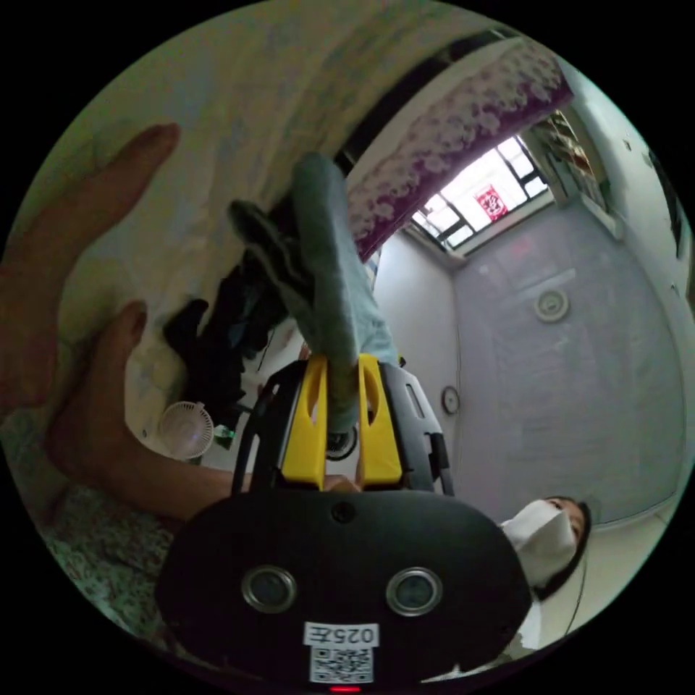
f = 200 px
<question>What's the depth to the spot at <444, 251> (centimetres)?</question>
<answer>356.3 centimetres.</answer>
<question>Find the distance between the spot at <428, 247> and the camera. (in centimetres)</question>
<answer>358.1 centimetres.</answer>
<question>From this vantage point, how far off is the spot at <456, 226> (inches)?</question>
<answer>128.6 inches.</answer>
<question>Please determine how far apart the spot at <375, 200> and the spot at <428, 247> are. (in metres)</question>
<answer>3.388 metres.</answer>
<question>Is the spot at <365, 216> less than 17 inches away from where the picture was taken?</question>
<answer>No.</answer>
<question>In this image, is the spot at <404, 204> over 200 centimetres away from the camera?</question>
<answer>No.</answer>
